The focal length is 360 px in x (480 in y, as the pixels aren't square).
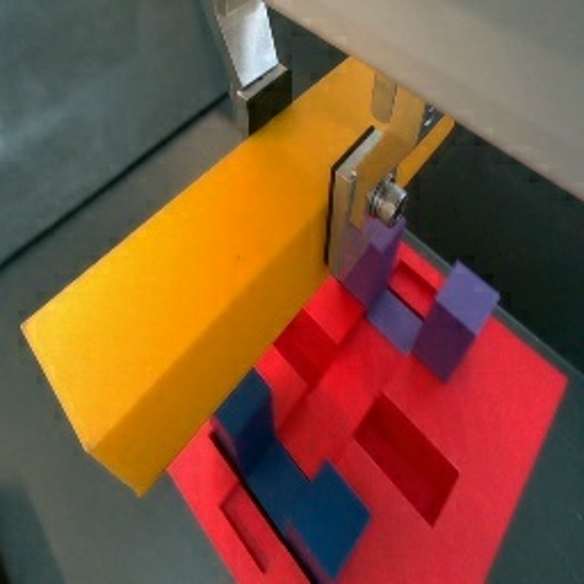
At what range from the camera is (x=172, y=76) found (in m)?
0.455

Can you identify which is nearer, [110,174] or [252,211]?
[252,211]

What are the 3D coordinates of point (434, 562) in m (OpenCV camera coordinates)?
(0.088, 0.120, 0.208)

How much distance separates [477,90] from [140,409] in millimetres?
85

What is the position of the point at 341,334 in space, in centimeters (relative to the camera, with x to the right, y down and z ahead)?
(4.3, 2.5, 27.5)

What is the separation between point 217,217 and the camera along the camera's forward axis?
0.356 feet

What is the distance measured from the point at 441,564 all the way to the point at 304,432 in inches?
3.99

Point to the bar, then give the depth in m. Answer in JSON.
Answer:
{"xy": [197, 297], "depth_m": 0.096}

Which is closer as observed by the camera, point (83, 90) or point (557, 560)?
point (557, 560)

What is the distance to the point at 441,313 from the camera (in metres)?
0.225

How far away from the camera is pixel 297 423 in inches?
10.08

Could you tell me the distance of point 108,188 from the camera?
0.422 m

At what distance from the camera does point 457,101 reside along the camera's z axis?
60 mm

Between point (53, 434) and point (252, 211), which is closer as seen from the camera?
point (252, 211)

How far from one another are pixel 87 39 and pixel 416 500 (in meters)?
0.490

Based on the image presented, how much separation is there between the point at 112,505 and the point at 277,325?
0.759 ft

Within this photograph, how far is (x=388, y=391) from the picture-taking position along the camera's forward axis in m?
0.255

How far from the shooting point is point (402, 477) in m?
0.273
